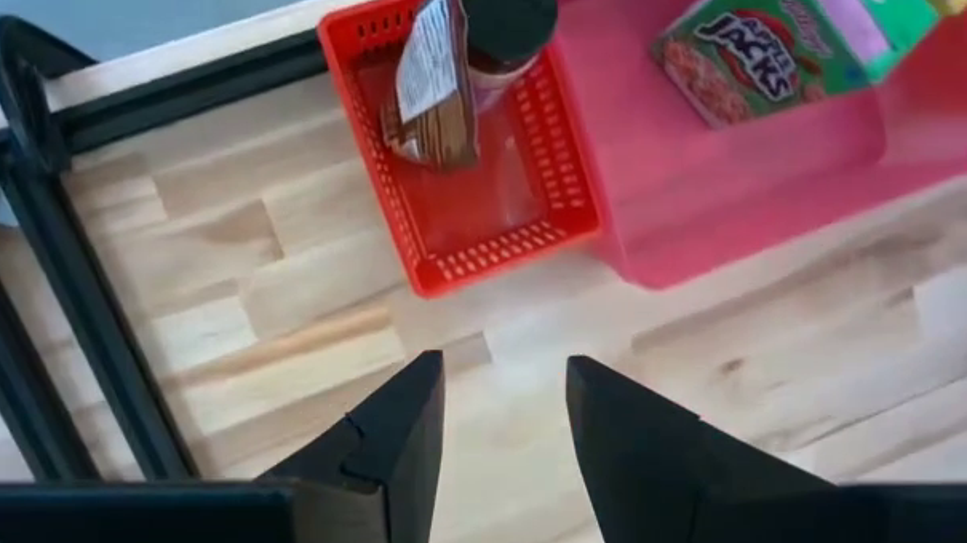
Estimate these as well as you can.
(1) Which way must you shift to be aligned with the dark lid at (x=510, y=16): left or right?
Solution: Right.
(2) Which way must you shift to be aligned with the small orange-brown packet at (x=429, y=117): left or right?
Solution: Left.
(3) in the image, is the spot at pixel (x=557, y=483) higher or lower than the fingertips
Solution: Lower.
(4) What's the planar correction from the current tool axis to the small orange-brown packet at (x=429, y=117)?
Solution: 0.026 m to the left; 0.046 m up.
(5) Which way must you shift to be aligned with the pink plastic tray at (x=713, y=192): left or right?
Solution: Right.
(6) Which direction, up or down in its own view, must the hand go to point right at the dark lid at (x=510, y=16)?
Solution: Up.
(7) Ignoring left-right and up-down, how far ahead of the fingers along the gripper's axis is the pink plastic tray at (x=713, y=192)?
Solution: 0.260 m.
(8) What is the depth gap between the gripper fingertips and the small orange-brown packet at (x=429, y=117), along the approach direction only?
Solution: 0.163 m.
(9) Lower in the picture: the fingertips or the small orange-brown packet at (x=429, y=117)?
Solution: The fingertips.
